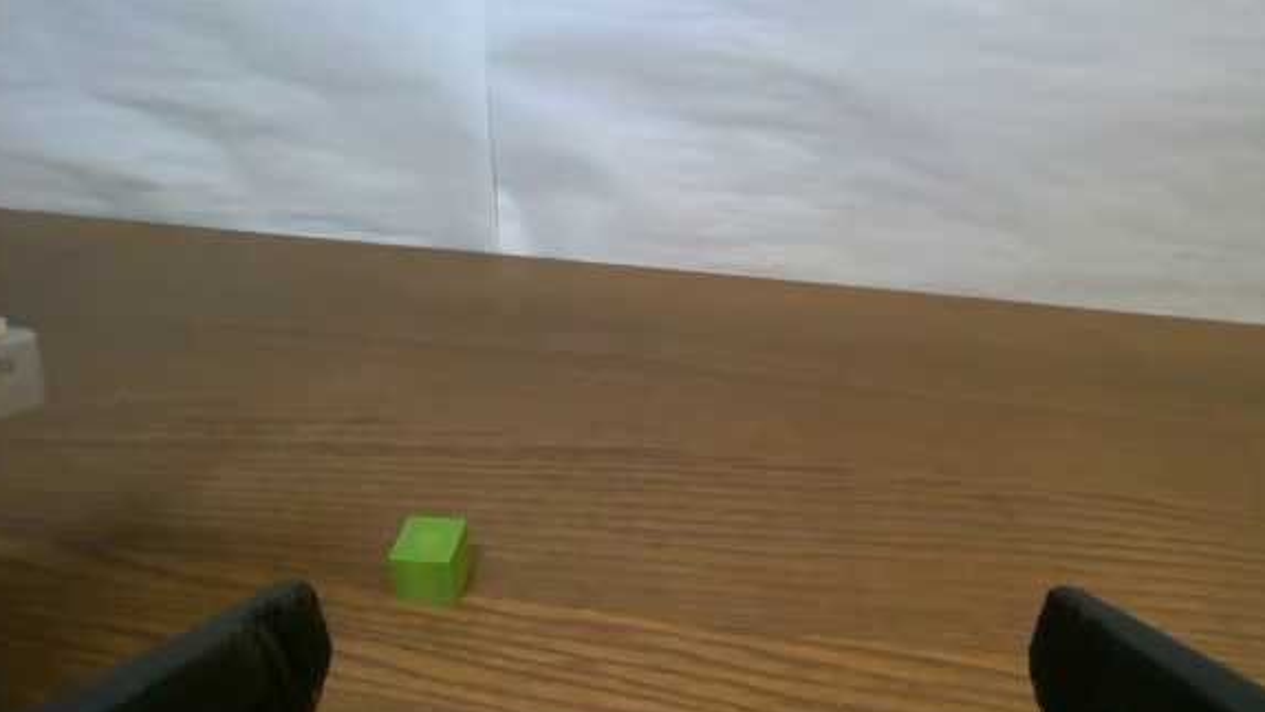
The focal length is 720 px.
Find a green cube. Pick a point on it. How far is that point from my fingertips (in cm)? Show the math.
Where the fingertips would meet: pixel (677, 624), depth ≈ 9.9 cm
Green cube: pixel (430, 558), depth ≈ 30.7 cm
Ahead = object depth − fingertip depth = 30.7 − 9.9 = 20.8 cm
Right of the fingertips ≈ -10.4 cm
Down from the fingertips ≈ 3.6 cm
Distance = √(ahead² + right² + down²) = √(20.8² + (-10.4)² + 3.6²) = 23.5 cm
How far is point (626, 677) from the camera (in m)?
0.286
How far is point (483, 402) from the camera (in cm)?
45.3
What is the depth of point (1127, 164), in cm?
55.6
